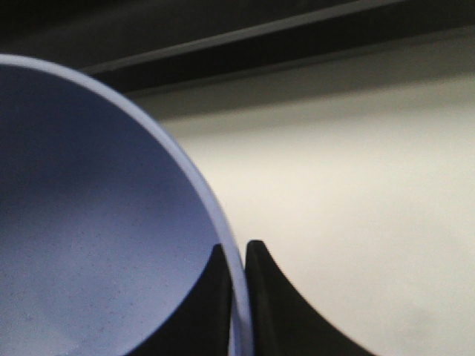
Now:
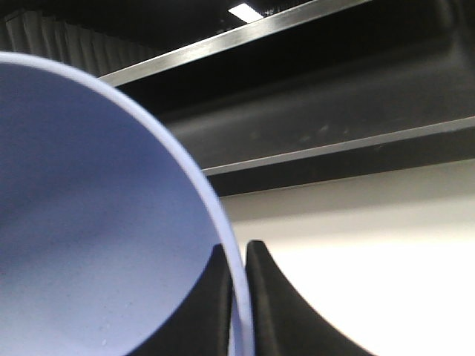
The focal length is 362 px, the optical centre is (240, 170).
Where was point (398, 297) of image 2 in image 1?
[391, 189]
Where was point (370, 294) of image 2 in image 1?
[363, 187]
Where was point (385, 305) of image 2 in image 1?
[377, 197]
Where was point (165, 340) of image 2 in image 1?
on the gripper
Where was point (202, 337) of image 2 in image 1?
on the gripper
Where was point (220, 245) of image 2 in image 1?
on the gripper
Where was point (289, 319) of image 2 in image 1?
on the gripper
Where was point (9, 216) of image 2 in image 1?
out of view
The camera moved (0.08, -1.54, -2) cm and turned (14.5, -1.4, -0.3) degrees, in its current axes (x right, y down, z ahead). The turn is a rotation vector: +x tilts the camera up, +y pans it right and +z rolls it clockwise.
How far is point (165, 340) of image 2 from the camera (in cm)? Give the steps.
In image 1: it moves with the camera, so can't triangulate
Depth ~ 6.6 cm
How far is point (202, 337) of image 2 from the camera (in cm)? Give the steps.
In image 1: it moves with the camera, so can't triangulate
Depth ~ 6.6 cm
